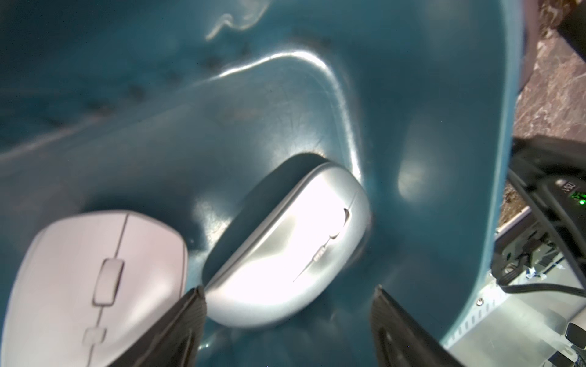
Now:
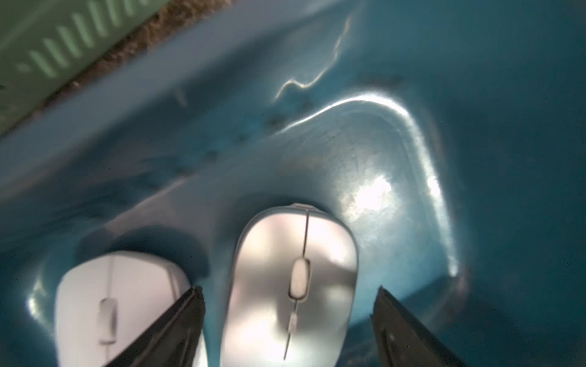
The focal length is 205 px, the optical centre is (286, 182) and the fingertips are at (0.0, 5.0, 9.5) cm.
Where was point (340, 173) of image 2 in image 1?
[277, 127]
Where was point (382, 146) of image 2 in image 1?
[313, 105]
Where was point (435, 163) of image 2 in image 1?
[354, 125]
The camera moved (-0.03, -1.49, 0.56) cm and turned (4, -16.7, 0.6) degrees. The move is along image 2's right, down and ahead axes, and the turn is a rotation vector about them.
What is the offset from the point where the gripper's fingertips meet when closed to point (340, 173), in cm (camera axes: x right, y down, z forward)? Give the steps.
Same point in image 1: (277, 127)
Lens distortion: small, but non-square pixels can throw off triangulation
Depth ≈ 9.7 cm
Right of the camera = (x − centre x) × depth ÷ focal length = (340 − 286) × 9.7 ÷ 205 = 2.6 cm
Down from the camera = (y − centre y) × depth ÷ focal length = (173 − 182) × 9.7 ÷ 205 = -0.4 cm
From the fingertips = (right, down, depth) − fingertips = (2.6, -0.4, 9.7) − (0.0, 5.0, 9.5) = (2.6, -5.4, 0.2) cm
If I closed now, would that point be between the fingertips? no
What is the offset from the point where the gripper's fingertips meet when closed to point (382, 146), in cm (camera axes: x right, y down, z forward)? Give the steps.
Same point in image 1: (313, 105)
Lens distortion: small, but non-square pixels can throw off triangulation
Depth ≈ 9.4 cm
Right of the camera = (x − centre x) × depth ÷ focal length = (382 − 286) × 9.4 ÷ 205 = 4.4 cm
Down from the camera = (y − centre y) × depth ÷ focal length = (146 − 182) × 9.4 ÷ 205 = -1.7 cm
From the fingertips = (right, down, depth) − fingertips = (4.4, -1.7, 9.4) − (0.0, 5.0, 9.5) = (4.4, -6.7, -0.1) cm
If I closed now, would that point be between the fingertips? no
